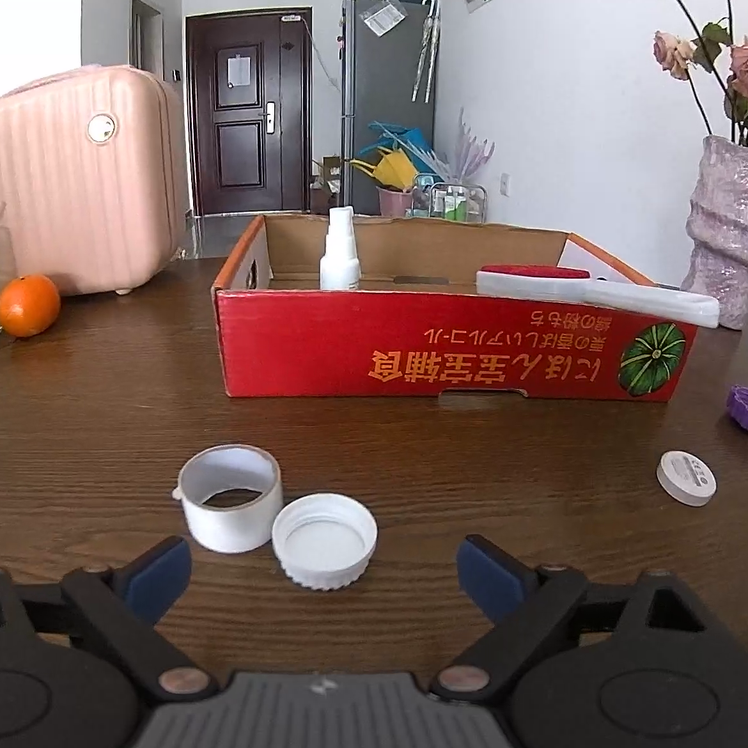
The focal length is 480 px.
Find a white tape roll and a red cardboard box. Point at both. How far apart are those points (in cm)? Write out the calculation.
White tape roll: at (241, 527), depth ≈ 18.5 cm
Red cardboard box: at (416, 331), depth ≈ 25.9 cm
Gap across the image ≈ 12.5 cm
Depth gap = 25.9 - 18.5 = 7.4 cm
Straight-line distance = √(gap across the image² + depth gap²) = √(12.5² + 7.4²) = 14.5 cm
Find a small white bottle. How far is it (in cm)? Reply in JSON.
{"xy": [337, 268], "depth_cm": 32.0}
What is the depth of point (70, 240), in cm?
39.2
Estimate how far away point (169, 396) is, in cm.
29.1
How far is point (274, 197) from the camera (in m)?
4.24
